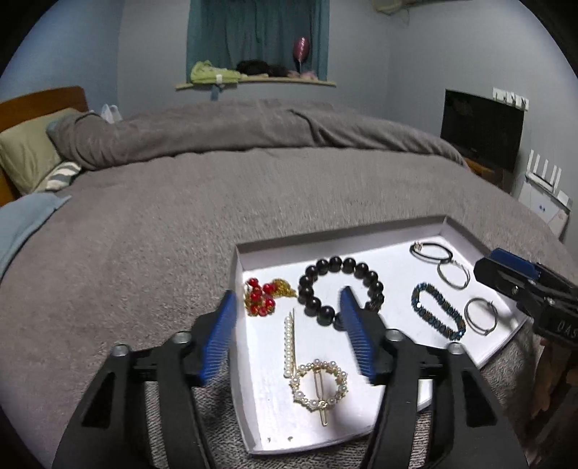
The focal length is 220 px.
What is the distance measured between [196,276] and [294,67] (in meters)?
2.934

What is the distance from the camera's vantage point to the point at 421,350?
0.219 ft

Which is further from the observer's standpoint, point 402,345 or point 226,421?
point 226,421

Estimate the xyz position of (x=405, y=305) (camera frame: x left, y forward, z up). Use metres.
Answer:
(-0.113, 0.188, -0.064)

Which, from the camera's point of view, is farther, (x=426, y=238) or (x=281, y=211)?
(x=281, y=211)

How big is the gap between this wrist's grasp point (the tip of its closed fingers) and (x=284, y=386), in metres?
0.070

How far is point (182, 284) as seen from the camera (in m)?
0.213

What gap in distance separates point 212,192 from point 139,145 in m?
0.494

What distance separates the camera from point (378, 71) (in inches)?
71.81

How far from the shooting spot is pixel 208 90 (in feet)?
5.540

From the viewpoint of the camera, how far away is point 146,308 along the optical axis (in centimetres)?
18.2

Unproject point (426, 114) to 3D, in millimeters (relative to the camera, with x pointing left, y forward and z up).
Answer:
(-1238, 1496, 1125)

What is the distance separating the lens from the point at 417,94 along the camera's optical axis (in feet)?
5.055

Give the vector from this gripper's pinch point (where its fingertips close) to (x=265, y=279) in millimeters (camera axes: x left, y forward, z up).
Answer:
(24, 95, -7)

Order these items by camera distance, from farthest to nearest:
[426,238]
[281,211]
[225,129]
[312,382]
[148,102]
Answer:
1. [148,102]
2. [225,129]
3. [281,211]
4. [426,238]
5. [312,382]

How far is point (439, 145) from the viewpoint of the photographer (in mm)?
750

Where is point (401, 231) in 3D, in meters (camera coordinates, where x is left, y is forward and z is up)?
(-0.144, 0.259, 0.010)

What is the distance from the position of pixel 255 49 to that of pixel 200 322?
9.786 ft

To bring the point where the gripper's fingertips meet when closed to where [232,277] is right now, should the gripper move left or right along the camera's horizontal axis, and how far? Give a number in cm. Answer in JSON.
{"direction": "left", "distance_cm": 4.9}

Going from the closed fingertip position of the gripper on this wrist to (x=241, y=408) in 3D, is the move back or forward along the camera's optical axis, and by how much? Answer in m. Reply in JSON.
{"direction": "back", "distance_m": 0.034}

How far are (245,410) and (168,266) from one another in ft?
0.623

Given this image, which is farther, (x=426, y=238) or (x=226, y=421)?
(x=426, y=238)

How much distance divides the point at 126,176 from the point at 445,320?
0.755 metres

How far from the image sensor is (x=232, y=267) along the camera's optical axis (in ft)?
0.641

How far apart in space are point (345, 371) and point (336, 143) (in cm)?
70.1

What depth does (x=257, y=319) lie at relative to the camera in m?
0.184

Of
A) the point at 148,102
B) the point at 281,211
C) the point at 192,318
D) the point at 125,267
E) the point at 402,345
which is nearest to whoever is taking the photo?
the point at 402,345
